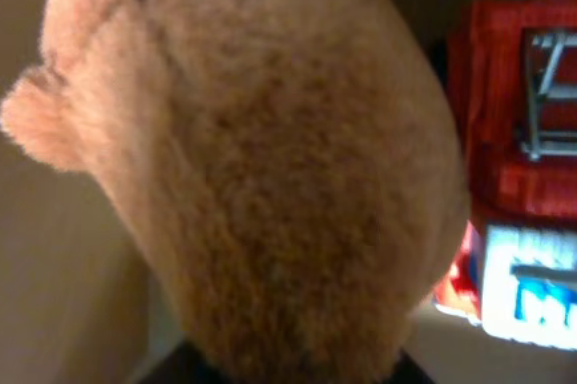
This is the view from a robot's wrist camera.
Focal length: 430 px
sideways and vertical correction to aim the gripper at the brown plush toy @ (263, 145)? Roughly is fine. left by 0 cm / up by 4 cm
